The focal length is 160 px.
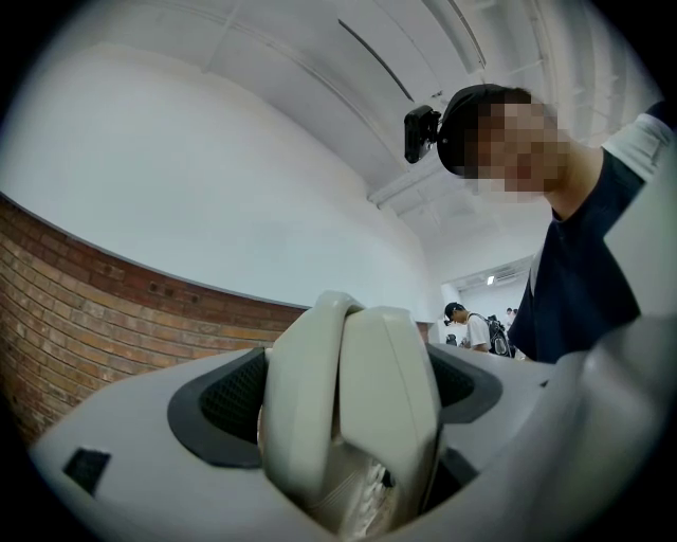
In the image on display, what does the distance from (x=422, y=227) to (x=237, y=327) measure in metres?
3.02

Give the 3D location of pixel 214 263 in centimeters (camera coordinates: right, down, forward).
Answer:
(-52.1, -2.9, 55.9)

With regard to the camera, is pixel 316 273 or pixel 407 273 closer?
pixel 316 273

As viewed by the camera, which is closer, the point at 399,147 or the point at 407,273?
the point at 399,147

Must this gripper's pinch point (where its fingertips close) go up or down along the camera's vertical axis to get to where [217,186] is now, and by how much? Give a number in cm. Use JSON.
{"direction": "up", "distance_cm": 46.4}

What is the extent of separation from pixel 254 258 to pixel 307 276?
0.985ft

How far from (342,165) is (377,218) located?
0.71 metres

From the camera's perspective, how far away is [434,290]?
2.69 m

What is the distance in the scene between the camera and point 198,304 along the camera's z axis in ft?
1.88

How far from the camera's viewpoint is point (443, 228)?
2.79m

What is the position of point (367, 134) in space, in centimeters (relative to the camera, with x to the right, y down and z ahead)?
(27.9, -142.6, 138.4)

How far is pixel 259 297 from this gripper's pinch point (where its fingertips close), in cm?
69.1

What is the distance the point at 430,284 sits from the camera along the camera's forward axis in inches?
107.18

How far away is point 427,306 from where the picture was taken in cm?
230.5

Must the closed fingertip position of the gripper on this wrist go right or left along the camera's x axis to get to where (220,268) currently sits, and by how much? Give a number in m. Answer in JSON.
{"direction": "left", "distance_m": 0.507}

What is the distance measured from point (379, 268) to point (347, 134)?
1.43 m

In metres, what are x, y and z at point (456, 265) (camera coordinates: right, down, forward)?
(2.088, -0.089, 2.542)

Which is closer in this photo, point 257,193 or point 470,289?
point 257,193

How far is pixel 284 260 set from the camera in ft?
2.64

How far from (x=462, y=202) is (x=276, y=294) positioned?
296.1 cm

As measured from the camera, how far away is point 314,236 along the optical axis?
101.0cm

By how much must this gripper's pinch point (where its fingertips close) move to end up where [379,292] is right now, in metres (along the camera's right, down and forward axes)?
(0.327, 0.145, 1.266)

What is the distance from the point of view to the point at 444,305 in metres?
2.54

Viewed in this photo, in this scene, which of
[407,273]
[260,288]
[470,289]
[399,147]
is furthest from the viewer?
[470,289]

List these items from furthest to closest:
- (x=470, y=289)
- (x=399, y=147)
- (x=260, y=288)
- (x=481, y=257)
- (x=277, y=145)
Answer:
(x=470, y=289), (x=481, y=257), (x=399, y=147), (x=277, y=145), (x=260, y=288)

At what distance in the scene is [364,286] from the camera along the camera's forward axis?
1240 mm

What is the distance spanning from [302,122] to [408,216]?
2020 millimetres
